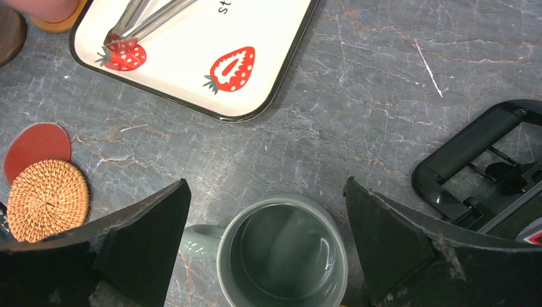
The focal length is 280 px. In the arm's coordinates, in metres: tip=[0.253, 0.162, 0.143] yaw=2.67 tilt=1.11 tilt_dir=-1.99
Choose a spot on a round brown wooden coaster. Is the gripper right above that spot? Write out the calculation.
Round brown wooden coaster: at (16, 38)
Going straight down, the gripper lands at: (275, 192)
Offset right in the image ≈ -0.340 m
Offset up in the image ≈ 0.207 m
Image right, in the arm's axes = (cos(yaw), sin(yaw)) = (cos(2.67), sin(2.67)) = (-0.891, 0.454)
Image up, in the arm's axes = (-sin(yaw), cos(yaw)) = (-0.454, -0.891)
Move = offset right × image right + offset up × image up = -0.340 × (-0.891, 0.454) + 0.207 × (-0.454, -0.891) = (0.209, -0.339) m
New position = tip + move = (0.253, 0.162) + (0.209, -0.339) = (0.462, -0.177) m
Distance to move = √(0.209² + (-0.339)²) = 0.398 m
Lined up (within 0.02 m)? 0.398 ≥ 0.02, so no
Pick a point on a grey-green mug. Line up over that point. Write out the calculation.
Grey-green mug: at (277, 249)
Going straight down, the gripper lands at: (275, 192)
Offset right in the image ≈ -0.007 m
Offset up in the image ≈ -0.048 m
Image right, in the arm's axes = (cos(yaw), sin(yaw)) = (cos(2.67), sin(2.67)) = (-0.891, 0.454)
Image up, in the arm's axes = (-sin(yaw), cos(yaw)) = (-0.454, -0.891)
Move = offset right × image right + offset up × image up = -0.007 × (-0.891, 0.454) + (-0.048) × (-0.454, -0.891) = (0.028, 0.040) m
New position = tip + move = (0.253, 0.162) + (0.028, 0.040) = (0.281, 0.202) m
Distance to move = √(0.028² + 0.040²) = 0.049 m
Already lined up (within 0.02 m)? 0.049 ≥ 0.02, so no
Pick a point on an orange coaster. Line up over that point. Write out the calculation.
Orange coaster: at (61, 27)
Going straight down, the gripper lands at: (275, 192)
Offset right in the image ≈ -0.279 m
Offset up in the image ≈ 0.218 m
Image right, in the arm's axes = (cos(yaw), sin(yaw)) = (cos(2.67), sin(2.67)) = (-0.891, 0.454)
Image up, in the arm's axes = (-sin(yaw), cos(yaw)) = (-0.454, -0.891)
Move = offset right × image right + offset up × image up = -0.279 × (-0.891, 0.454) + 0.218 × (-0.454, -0.891) = (0.150, -0.321) m
New position = tip + move = (0.253, 0.162) + (0.150, -0.321) = (0.403, -0.159) m
Distance to move = √(0.150² + (-0.321)²) = 0.354 m
Already lined up (within 0.02 m)? 0.354 ≥ 0.02, so no
